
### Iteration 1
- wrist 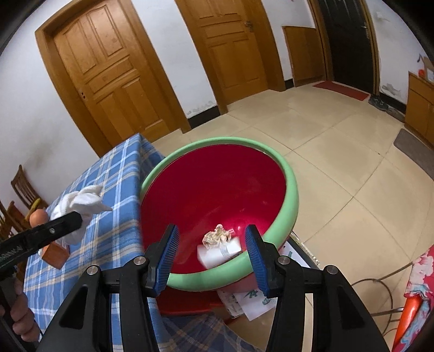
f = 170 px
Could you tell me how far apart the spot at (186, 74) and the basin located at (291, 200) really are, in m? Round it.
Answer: About 1.57 meters
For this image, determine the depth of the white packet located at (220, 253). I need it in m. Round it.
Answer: About 0.35 meters

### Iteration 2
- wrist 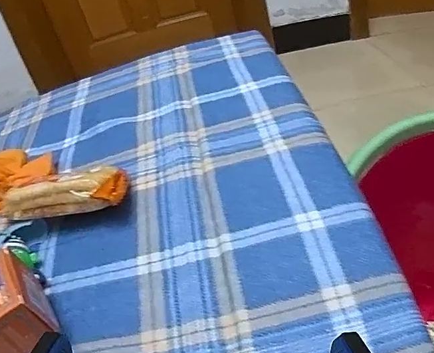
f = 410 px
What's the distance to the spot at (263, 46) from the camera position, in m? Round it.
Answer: About 0.38 meters
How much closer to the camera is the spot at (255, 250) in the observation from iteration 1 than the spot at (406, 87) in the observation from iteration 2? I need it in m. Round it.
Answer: 1.21 meters
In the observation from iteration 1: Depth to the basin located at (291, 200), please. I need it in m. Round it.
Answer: About 0.15 meters
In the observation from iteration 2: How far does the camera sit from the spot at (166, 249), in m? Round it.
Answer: About 0.21 meters
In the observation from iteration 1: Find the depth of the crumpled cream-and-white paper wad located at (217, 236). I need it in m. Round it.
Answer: About 0.39 meters
